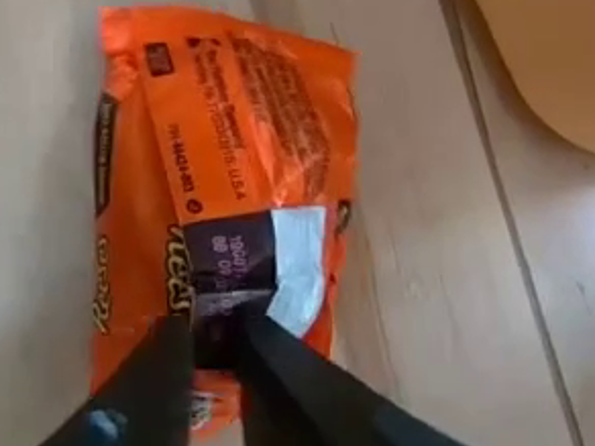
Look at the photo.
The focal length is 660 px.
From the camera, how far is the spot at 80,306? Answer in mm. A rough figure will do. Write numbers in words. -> one hundred twenty-two millimetres
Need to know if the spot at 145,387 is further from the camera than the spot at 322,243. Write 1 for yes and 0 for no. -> 0
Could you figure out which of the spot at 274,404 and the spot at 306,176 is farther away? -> the spot at 306,176
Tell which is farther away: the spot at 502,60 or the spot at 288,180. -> the spot at 502,60
